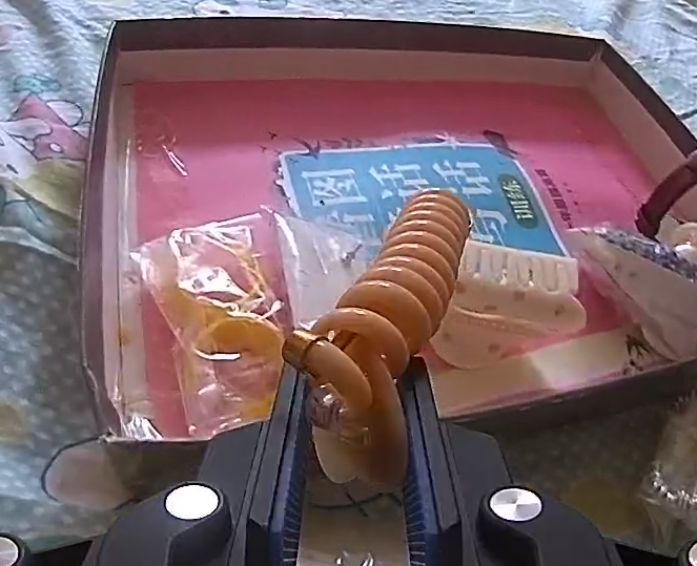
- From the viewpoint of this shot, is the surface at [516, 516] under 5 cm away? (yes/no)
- no
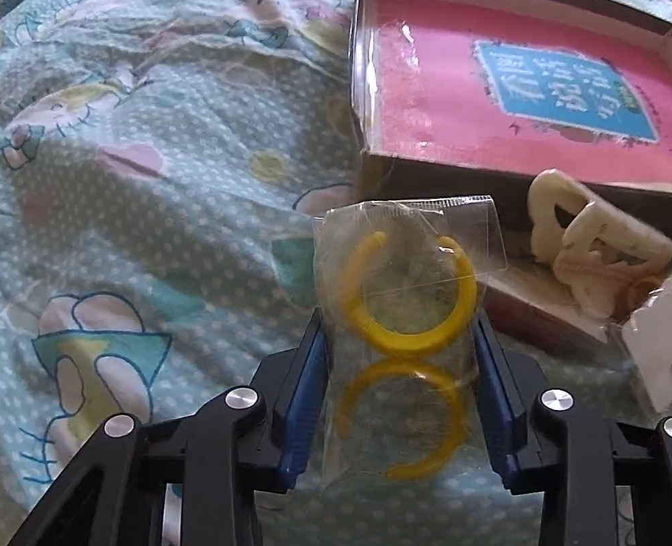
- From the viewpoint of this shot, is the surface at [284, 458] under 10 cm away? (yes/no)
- yes
